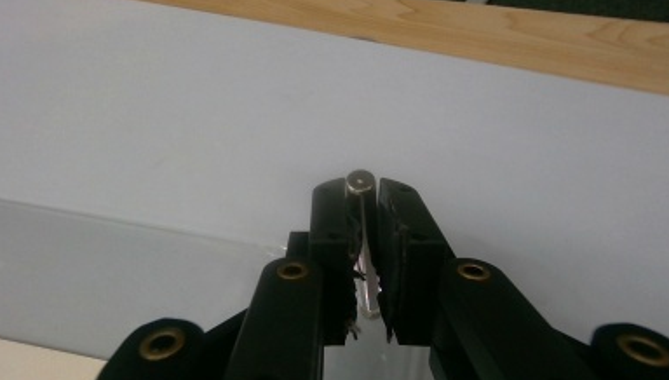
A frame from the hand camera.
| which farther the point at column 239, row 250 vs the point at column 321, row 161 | The point at column 321, row 161 |
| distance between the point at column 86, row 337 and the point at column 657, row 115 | 25 cm |
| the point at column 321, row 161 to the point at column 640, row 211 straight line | 12 cm |
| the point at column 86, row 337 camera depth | 14 cm |
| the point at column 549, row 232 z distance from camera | 14 cm |
